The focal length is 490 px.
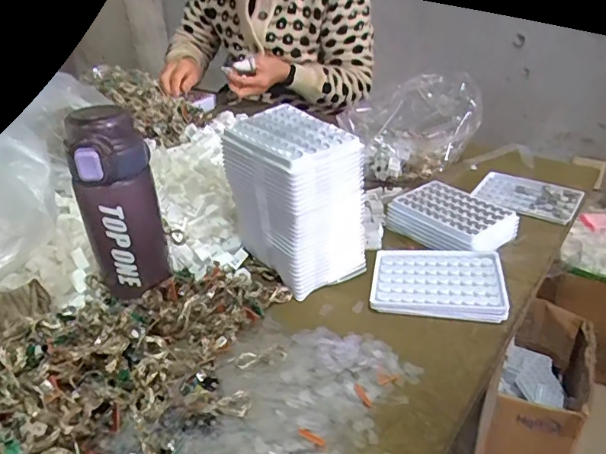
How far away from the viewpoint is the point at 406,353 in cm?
44.2

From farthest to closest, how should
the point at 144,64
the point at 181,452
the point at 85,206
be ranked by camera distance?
the point at 144,64 > the point at 85,206 > the point at 181,452

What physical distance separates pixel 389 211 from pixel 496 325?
213mm

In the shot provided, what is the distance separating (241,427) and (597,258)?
1084 mm

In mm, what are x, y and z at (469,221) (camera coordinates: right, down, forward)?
(192, -7, 560)

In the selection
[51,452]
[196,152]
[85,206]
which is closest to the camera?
[51,452]

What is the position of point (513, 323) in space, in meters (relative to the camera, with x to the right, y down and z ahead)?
(0.204, 0.093, 0.472)

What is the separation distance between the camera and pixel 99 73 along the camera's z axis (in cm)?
81.5

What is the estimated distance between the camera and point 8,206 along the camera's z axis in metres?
0.380

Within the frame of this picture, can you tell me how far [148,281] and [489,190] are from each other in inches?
18.69

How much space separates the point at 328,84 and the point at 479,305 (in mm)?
803

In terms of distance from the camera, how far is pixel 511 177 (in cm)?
70.5

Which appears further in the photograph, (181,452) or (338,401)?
(338,401)

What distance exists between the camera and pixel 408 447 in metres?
0.360

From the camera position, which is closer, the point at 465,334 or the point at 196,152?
the point at 465,334

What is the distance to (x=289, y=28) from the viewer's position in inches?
45.60

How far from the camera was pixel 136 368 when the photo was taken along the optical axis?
41.5 centimetres

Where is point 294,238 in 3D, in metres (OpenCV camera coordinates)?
(-0.008, 0.011, 0.480)

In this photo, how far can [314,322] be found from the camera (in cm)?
49.2

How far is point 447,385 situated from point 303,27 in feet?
3.185

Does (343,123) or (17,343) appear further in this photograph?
(343,123)

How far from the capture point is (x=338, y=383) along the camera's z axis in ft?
1.347

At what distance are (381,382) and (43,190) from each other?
0.335 meters
